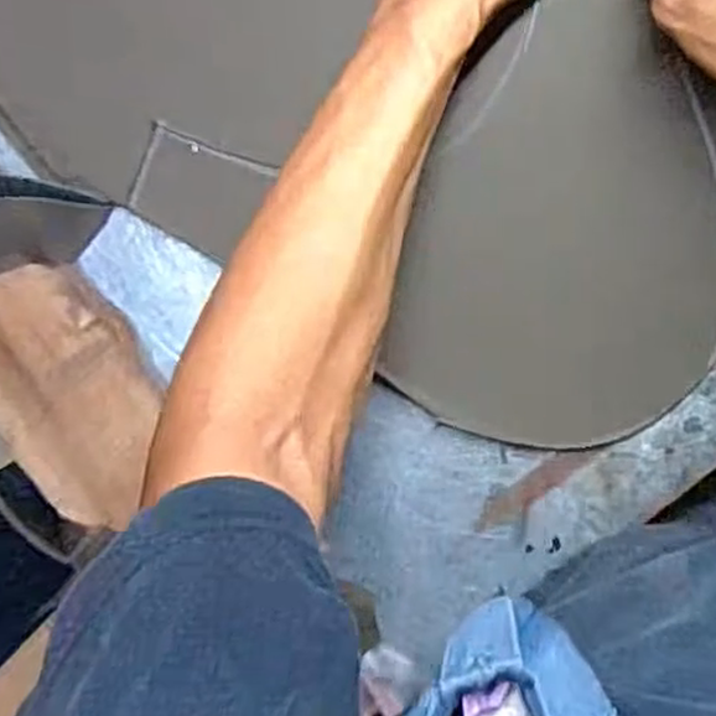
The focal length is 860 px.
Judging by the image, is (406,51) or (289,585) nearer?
(289,585)

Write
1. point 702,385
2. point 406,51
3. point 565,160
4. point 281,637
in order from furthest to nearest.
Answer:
point 565,160 > point 702,385 > point 406,51 > point 281,637

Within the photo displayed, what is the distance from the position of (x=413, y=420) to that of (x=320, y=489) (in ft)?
0.540

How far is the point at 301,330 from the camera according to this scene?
0.331 meters

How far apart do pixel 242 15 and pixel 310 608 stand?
1.447 feet

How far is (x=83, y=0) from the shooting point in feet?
1.717

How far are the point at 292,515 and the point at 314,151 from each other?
0.148 metres

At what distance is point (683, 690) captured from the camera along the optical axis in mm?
318

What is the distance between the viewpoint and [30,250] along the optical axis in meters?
0.496

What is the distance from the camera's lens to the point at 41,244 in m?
0.492

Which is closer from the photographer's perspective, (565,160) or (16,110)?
(16,110)

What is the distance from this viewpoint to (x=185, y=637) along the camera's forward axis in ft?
0.873

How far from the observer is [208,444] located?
1.006 ft

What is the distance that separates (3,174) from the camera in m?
0.476

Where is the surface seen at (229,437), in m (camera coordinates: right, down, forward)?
(-0.042, 0.026, 0.309)

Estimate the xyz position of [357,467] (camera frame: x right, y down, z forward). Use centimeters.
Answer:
(0.3, 5.8, 49.0)

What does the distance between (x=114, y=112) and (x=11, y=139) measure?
63 mm

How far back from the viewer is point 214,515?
0.958ft

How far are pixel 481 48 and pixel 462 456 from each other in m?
0.223

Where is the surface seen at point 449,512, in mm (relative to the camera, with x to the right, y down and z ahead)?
(54, 84, 491)

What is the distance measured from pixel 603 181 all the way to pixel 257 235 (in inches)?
11.27

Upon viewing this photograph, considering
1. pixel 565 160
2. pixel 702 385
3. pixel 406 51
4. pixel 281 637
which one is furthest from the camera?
pixel 565 160

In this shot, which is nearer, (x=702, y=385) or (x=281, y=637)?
(x=281, y=637)
